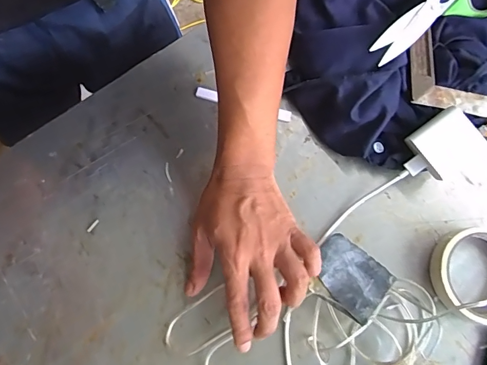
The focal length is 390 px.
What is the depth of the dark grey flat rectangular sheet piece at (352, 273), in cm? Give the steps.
Endpoints: (320, 245), (385, 296)
Physical span ~ 7.9 cm
Span in pixels = sqrt((385 - 320)**2 + (296 - 245)**2) = 83 px
Depth = focal length * physical span / span in pixels = 390 * 7.9 / 83 = 37.1 cm
